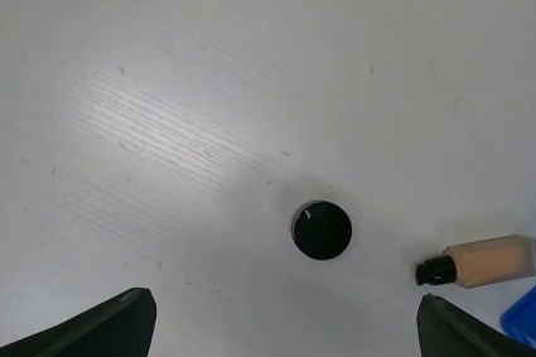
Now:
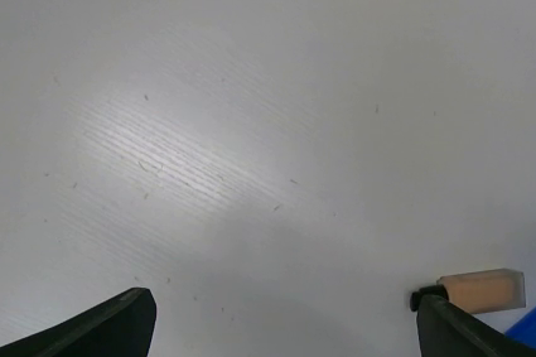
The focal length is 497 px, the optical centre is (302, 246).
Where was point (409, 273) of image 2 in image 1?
[413, 244]
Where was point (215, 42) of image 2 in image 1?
[191, 6]
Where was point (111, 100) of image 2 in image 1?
[85, 76]
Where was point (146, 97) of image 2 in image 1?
[122, 71]
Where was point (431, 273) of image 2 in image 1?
[437, 242]
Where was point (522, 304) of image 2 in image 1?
[535, 272]
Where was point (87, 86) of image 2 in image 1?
[58, 62]
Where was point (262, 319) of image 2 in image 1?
[261, 301]
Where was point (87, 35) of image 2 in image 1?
[54, 7]
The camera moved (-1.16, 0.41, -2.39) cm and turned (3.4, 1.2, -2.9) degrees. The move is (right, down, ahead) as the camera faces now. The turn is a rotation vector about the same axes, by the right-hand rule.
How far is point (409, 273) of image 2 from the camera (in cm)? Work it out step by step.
Match in image 1: (413, 244)
Lens distortion: small
Corrected for the turn = (413, 244) rotated by (-3.4, -1.2, 2.9) degrees = (402, 279)
Disparity in x = 402 - 409 = -7 px, too small to triangulate
Estimated depth ≈ 44.4 cm
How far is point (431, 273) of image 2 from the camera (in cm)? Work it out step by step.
Match in image 1: (437, 242)
Lens distortion: small
Corrected for the turn = (437, 242) rotated by (-3.4, -1.2, 2.9) degrees = (425, 278)
Disparity in x = 425 - 431 = -6 px, too small to triangulate
Estimated depth ≈ 44.7 cm
